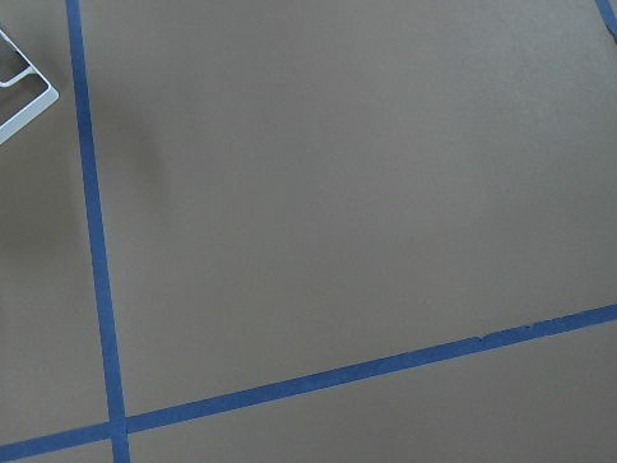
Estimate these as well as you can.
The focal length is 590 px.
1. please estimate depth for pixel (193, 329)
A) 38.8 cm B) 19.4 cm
A) 38.8 cm
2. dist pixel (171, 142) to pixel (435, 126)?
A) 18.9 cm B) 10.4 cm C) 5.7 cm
A) 18.9 cm
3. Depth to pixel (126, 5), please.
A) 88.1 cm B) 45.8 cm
B) 45.8 cm
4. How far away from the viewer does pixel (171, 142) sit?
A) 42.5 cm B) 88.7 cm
A) 42.5 cm
